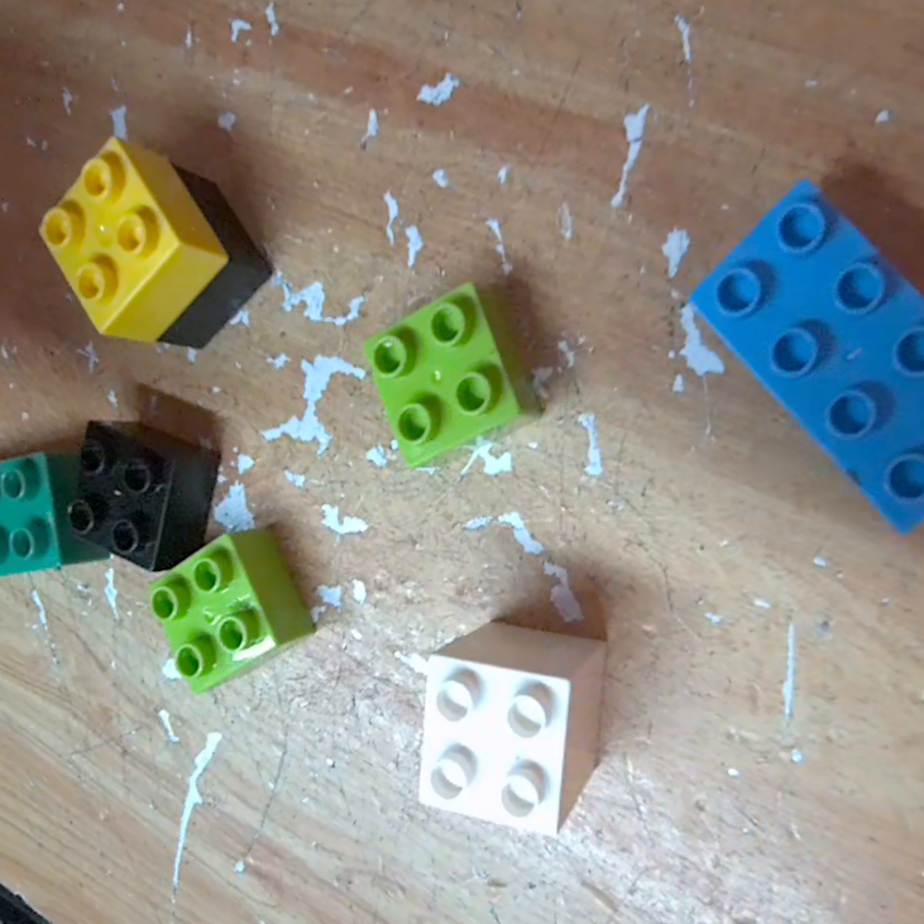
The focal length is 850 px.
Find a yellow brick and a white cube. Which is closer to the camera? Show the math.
Yellow brick: at (132, 243), depth ≈ 20.6 cm
White cube: at (511, 690), depth ≈ 18.1 cm
Comparison: 18.1 < 20.6
Answer: white cube
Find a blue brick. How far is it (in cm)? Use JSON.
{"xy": [839, 338], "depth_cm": 17.0}
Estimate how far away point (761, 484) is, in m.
0.20
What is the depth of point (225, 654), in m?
0.23
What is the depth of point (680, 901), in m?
0.21
